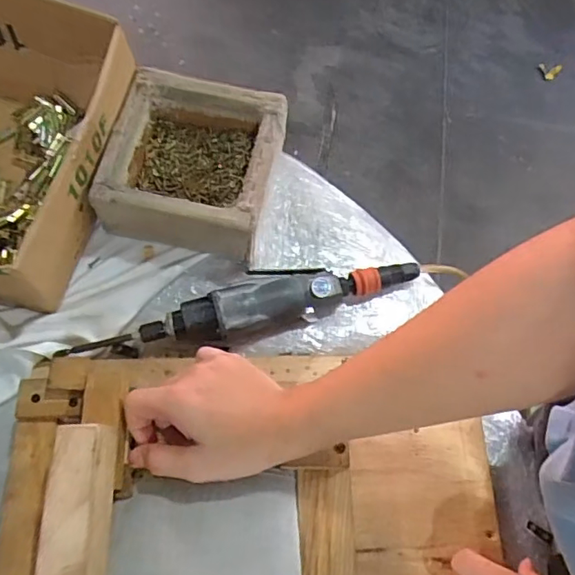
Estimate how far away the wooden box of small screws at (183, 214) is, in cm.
58.0
